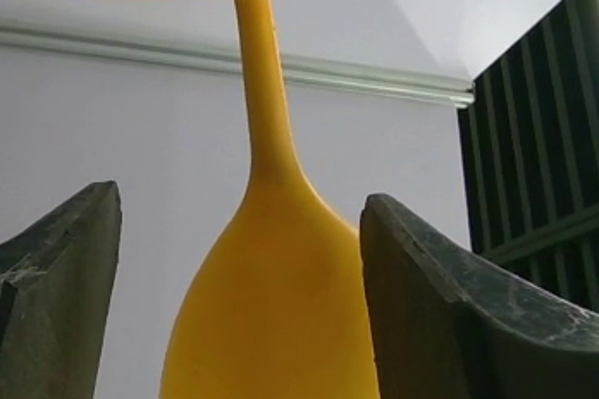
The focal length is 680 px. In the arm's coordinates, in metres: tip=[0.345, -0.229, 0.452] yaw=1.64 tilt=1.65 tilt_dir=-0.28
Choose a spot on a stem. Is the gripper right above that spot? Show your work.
Stem: at (265, 92)
Going straight down, the gripper lands at: (238, 201)
Offset right in the picture ≈ 0.010 m
Offset up in the picture ≈ -0.023 m, ignoring height (the point only appears above the landing spot because of the viewpoint)
Picture right, in the arm's axes = (cos(yaw), sin(yaw)) = (cos(1.64), sin(1.64)) = (-0.069, 0.998)
Picture up, in the arm's axes = (-sin(yaw), cos(yaw)) = (-0.998, -0.069)
Move = offset right * picture right + offset up * picture up = 0.010 * (-0.069, 0.998) + (-0.023) * (-0.998, -0.069) = (0.022, 0.012) m
Goal = tip + move = (0.345, -0.229) + (0.022, 0.012) = (0.367, -0.217) m
Distance to move = sqrt(0.022^2 + 0.012^2) = 0.025 m
Lined up (within 0.02 m)? 0.025 >= 0.02, so no
